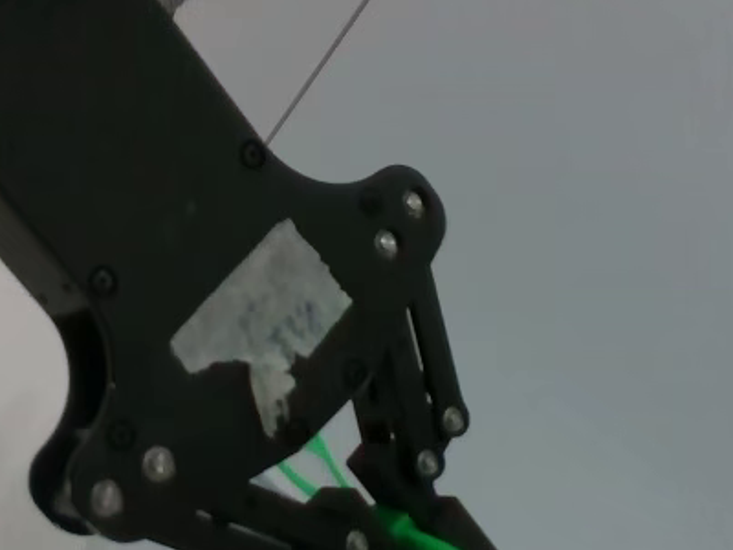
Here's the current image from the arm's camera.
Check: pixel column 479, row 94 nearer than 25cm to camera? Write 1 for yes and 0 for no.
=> 0
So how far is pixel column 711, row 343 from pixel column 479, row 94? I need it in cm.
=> roughly 18.7cm
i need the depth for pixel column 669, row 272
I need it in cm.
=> roughly 50.2cm
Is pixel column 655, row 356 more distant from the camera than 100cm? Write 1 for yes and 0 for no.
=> 0
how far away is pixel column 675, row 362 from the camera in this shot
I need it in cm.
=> roughly 49.1cm
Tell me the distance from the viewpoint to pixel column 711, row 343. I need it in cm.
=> roughly 48.2cm
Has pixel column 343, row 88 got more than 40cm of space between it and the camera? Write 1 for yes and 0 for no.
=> 1
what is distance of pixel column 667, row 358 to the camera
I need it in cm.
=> roughly 49.4cm
